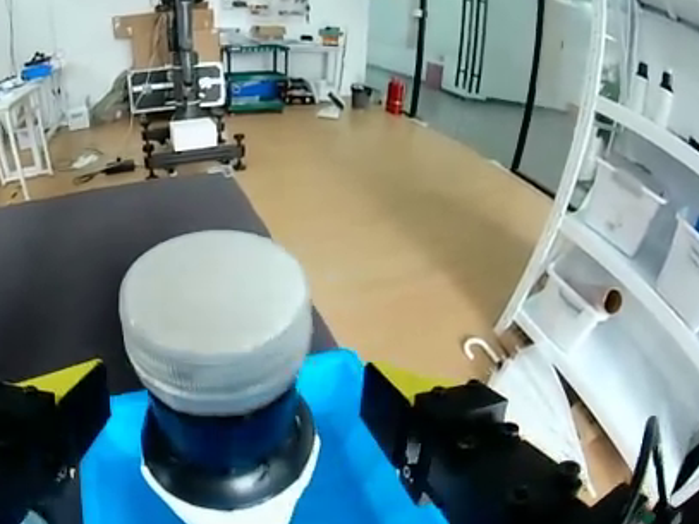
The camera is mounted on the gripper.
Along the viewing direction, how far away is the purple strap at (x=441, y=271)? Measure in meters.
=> Not in view.
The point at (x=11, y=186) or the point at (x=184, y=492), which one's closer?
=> point at (x=184, y=492)
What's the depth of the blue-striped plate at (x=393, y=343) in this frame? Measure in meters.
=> Not in frame.
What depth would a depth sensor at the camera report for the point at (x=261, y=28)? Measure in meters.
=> 3.51
